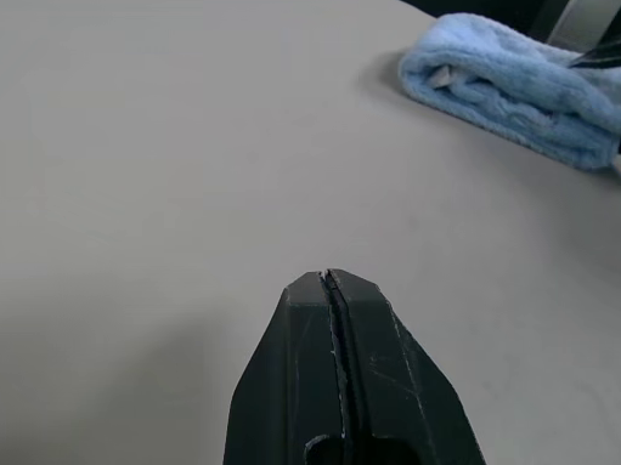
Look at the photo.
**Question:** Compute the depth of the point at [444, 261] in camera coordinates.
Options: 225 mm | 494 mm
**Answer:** 225 mm

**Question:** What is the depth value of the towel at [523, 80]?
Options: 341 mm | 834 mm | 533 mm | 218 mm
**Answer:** 341 mm

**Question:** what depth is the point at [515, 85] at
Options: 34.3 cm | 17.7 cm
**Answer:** 34.3 cm

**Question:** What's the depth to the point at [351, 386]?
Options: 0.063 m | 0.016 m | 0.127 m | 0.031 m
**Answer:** 0.063 m

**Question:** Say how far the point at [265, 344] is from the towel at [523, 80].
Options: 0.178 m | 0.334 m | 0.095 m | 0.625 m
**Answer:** 0.334 m

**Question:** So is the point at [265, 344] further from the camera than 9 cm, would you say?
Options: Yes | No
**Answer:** No

